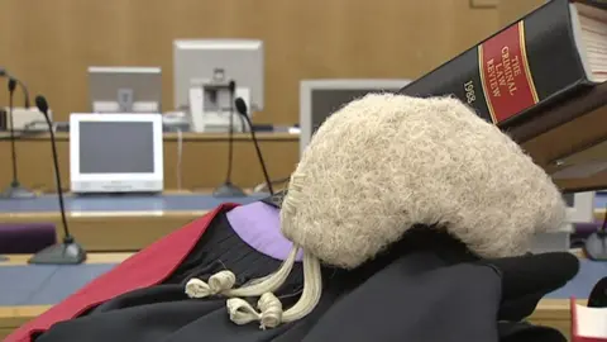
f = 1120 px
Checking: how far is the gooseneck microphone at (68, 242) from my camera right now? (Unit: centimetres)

297 cm

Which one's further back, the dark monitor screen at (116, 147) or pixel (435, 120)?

the dark monitor screen at (116, 147)

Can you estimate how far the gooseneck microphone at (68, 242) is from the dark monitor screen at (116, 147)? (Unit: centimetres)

110 cm

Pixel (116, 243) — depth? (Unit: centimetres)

350 cm

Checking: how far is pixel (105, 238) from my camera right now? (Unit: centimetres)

351 cm

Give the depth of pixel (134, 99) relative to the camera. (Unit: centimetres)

517 cm

